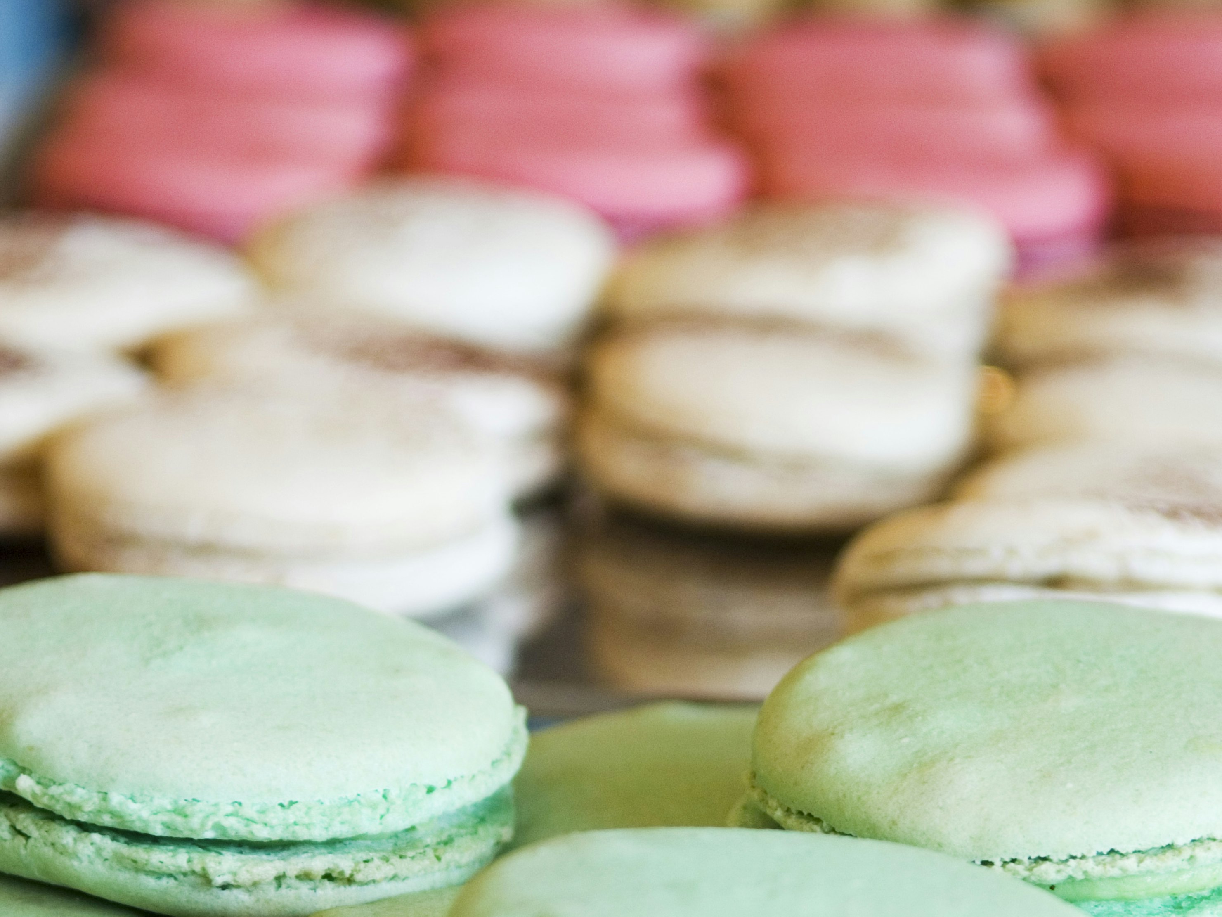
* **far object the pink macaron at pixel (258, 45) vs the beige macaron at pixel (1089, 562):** The pink macaron
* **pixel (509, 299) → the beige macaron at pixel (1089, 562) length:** 112 mm
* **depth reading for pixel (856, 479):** 375 mm
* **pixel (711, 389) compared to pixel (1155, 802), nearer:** Pixel (1155, 802)
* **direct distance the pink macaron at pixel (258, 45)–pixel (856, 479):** 168 mm
